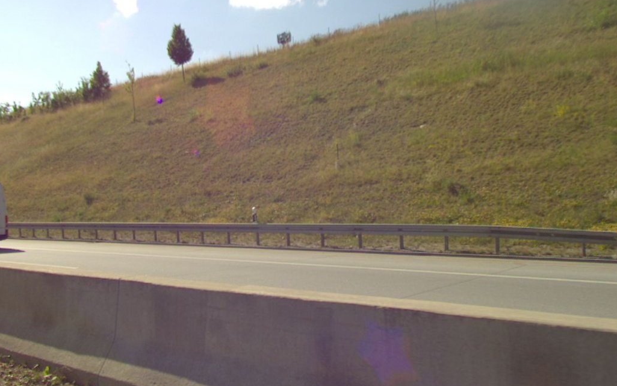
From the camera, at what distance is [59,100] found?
73945mm

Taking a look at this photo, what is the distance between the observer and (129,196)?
31984 millimetres

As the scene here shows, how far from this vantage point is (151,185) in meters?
32.7

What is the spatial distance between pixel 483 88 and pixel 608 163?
444 inches

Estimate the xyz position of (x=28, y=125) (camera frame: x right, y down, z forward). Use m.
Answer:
(-35.52, -8.32, 72.68)

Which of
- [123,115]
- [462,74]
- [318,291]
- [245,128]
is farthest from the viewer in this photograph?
[123,115]

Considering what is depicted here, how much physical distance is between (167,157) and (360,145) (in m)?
14.1

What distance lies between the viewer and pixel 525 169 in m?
21.3

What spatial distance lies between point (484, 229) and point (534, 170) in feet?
18.1

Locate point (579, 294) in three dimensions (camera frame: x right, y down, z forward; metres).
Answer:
(3.91, 1.43, 9.35)

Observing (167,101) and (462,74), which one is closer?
(462,74)

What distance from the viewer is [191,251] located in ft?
64.3

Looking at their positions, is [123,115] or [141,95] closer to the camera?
[123,115]

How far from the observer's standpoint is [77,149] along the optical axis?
48.7 m

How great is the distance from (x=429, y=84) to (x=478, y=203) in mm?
14945

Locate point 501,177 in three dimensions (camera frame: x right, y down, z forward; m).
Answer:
(6.36, -0.48, 21.14)

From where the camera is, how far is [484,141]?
80.7ft

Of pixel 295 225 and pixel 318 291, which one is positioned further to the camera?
pixel 295 225

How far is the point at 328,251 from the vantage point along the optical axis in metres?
18.7

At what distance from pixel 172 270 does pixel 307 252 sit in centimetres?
651

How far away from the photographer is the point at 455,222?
63.6 ft

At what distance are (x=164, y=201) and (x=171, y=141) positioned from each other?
12.2 meters

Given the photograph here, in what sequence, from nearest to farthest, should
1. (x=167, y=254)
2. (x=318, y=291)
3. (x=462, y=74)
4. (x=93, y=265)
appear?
(x=318, y=291)
(x=93, y=265)
(x=167, y=254)
(x=462, y=74)
